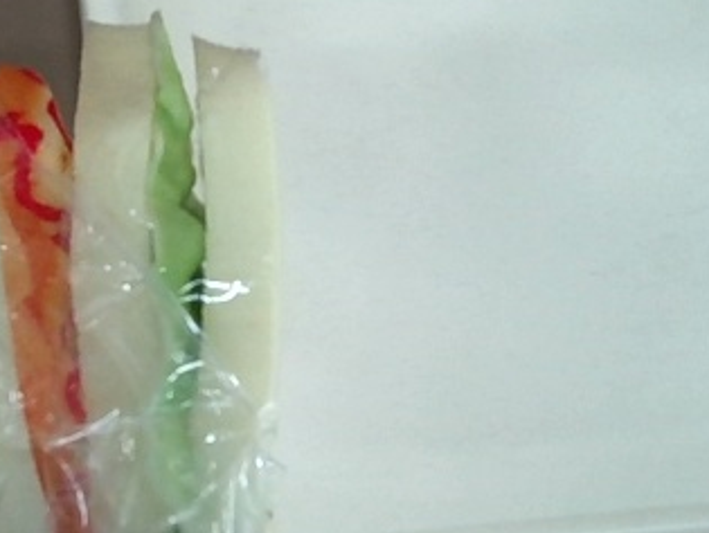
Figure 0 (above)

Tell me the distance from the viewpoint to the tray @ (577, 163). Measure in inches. 11.7
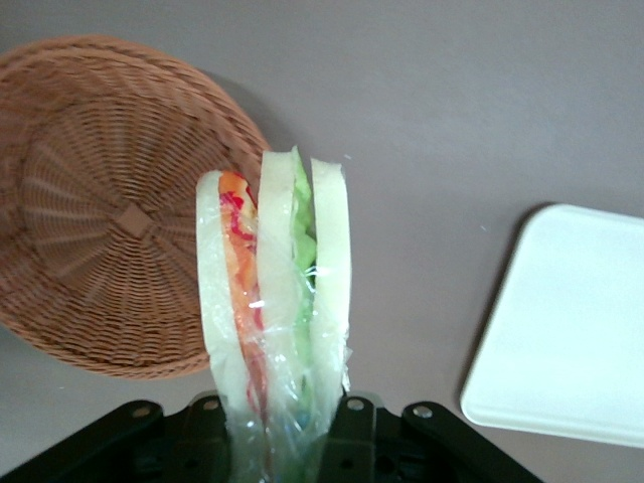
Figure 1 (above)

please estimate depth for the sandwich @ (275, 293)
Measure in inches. 5.1
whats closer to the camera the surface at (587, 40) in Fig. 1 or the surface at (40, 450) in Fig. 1 surface at (587, 40) in Fig. 1
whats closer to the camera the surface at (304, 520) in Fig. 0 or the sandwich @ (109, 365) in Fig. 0 sandwich @ (109, 365) in Fig. 0
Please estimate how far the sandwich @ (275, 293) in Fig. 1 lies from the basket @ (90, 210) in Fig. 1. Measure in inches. 11.9
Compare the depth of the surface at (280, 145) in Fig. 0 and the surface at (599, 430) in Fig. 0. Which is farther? surface at (599, 430) in Fig. 0
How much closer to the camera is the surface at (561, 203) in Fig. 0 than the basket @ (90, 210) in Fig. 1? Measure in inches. 2.0
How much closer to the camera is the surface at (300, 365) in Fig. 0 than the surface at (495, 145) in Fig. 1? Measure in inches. 2.1
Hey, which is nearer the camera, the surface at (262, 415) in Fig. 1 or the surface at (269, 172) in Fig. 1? surface at (262, 415) in Fig. 1
